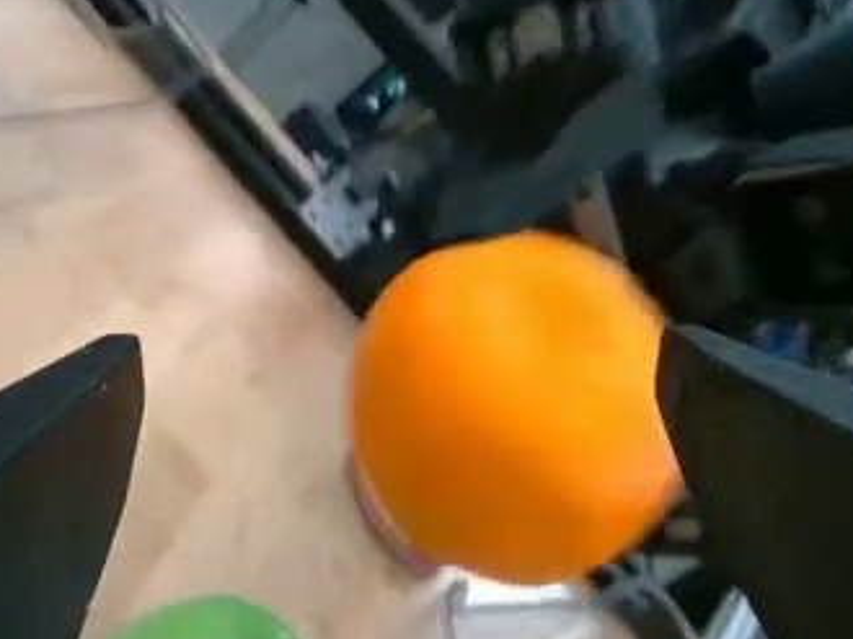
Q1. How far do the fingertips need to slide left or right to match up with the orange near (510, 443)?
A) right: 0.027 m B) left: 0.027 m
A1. A

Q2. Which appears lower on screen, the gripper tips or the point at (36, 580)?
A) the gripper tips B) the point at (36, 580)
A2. B

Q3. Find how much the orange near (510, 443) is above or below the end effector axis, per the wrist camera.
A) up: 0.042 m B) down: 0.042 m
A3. B

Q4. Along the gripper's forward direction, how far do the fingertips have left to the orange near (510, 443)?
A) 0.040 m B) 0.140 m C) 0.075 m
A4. A

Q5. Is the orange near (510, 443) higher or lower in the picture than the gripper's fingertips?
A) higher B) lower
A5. B

